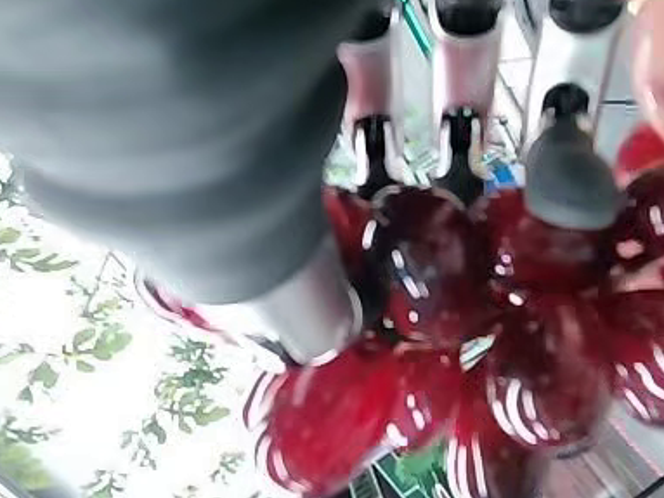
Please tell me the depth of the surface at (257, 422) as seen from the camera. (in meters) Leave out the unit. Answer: 0.11
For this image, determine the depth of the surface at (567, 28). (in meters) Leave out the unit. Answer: 0.10
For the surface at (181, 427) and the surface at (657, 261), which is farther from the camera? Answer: surface at (181, 427)
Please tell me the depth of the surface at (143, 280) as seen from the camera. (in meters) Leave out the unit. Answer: 0.10
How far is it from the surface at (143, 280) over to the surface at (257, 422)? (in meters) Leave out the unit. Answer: 0.04
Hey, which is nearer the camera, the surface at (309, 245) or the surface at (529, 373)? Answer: surface at (309, 245)
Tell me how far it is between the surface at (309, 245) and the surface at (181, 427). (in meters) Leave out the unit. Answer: 0.82
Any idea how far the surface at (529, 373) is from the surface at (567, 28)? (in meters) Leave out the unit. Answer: 0.07
